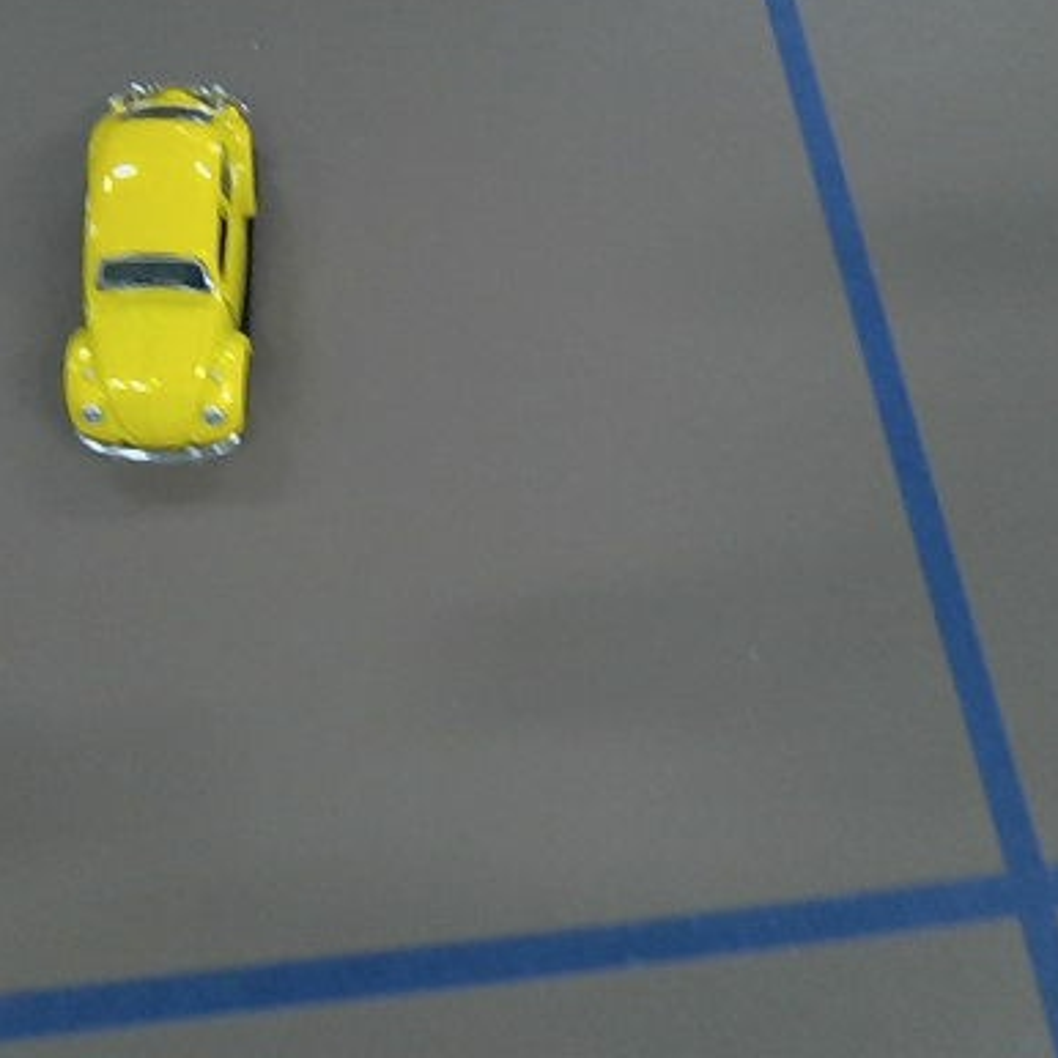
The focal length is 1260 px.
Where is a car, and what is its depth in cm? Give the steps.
Pixel: (160, 352)
Edge pixels: (153, 462), (167, 87)
Span in the image = sqrt((167 - 153)^2 + (462 - 87)^2) = 375 px
True span: about 10.8 cm
Depth = focal length * true span / span in the image = 1260 * 10.8 / 375 = 36.3 cm
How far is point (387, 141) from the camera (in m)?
0.396
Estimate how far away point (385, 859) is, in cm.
31.6
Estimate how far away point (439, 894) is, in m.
0.313
